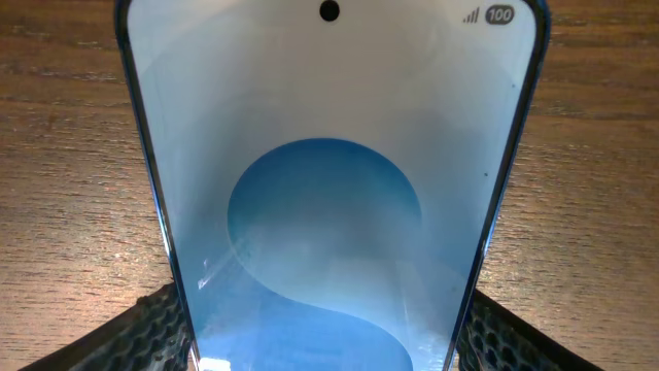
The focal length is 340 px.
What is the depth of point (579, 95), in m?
0.07
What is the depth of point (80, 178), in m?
0.08
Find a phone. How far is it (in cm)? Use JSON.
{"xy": [331, 109], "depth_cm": 6.2}
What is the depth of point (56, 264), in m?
0.09
